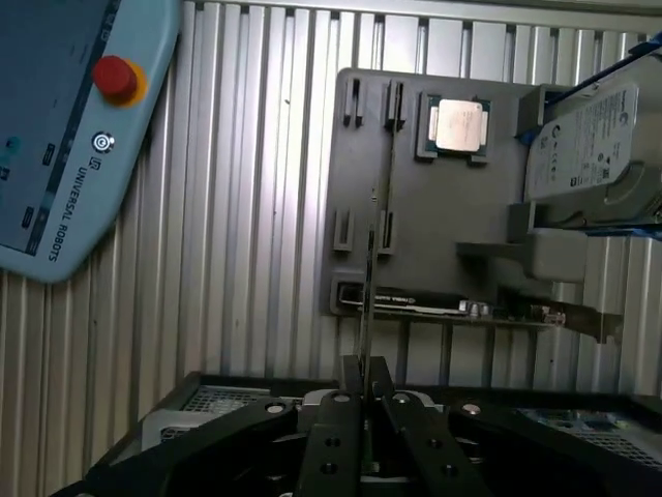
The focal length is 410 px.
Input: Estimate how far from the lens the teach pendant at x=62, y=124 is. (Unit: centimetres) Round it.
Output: 32
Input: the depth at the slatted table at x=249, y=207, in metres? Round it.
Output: 0.36
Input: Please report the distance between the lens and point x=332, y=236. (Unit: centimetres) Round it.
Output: 36
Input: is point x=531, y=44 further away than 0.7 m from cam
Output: No
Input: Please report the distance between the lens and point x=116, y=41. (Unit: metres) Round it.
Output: 0.32
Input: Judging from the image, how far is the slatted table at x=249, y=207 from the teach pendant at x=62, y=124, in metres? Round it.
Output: 0.16
